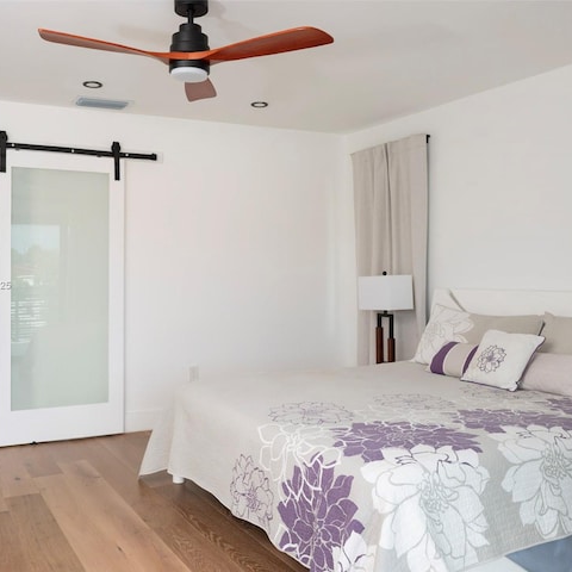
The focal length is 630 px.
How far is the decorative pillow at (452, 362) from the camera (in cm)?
367.2
